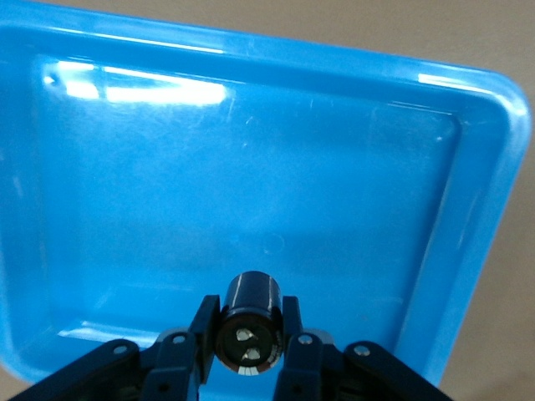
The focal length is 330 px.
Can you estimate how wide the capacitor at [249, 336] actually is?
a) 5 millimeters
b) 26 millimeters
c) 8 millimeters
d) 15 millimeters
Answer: b)
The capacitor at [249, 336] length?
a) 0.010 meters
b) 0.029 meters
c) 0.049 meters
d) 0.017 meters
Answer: c)
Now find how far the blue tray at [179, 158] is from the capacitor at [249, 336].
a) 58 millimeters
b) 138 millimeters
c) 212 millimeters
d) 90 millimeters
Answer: b)
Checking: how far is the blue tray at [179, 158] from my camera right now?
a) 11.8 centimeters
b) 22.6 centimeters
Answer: b)
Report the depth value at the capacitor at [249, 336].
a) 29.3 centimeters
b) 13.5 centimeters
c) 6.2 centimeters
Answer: b)
